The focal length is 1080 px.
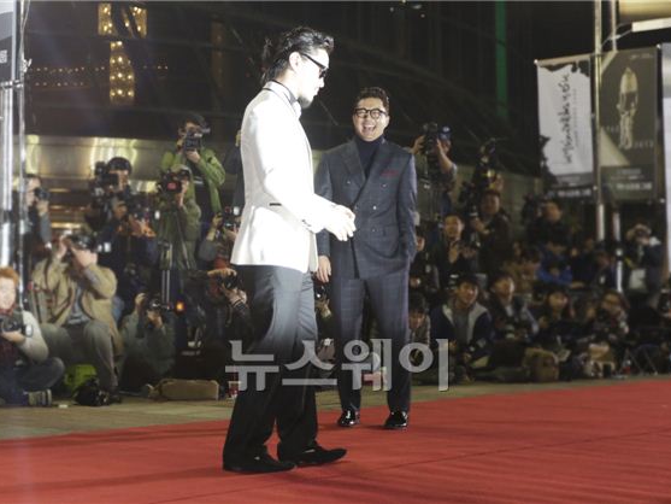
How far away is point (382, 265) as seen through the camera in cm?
463

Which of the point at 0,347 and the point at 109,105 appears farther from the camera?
the point at 109,105

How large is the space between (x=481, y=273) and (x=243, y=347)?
3.56 metres

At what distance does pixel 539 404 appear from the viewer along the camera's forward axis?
593cm

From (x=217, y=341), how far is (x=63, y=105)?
7112mm

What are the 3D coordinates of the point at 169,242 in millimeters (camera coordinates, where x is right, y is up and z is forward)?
(-1165, 63, 7555)

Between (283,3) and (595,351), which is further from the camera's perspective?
(283,3)

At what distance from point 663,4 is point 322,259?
276 inches

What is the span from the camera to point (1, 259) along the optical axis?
23.7 feet

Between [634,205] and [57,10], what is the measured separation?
466 inches

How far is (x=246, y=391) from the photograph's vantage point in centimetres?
325

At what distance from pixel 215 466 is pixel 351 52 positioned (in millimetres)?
12295

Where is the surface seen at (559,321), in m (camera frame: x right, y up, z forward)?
(1.83, -0.56, 8.78)

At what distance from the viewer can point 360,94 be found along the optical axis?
482 cm

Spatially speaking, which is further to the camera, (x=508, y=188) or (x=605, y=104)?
(x=508, y=188)

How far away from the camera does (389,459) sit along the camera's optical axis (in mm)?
3570

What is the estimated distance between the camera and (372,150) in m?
4.75

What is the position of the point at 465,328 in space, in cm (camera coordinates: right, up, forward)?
(96, -57, 797)

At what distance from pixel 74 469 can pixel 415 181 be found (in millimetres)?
2046

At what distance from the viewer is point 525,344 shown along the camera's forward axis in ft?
27.2

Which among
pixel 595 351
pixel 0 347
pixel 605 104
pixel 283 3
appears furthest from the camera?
pixel 283 3

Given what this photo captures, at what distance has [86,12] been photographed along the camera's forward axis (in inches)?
516

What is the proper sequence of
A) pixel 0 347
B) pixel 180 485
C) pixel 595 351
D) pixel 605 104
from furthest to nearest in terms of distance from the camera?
pixel 605 104, pixel 595 351, pixel 0 347, pixel 180 485
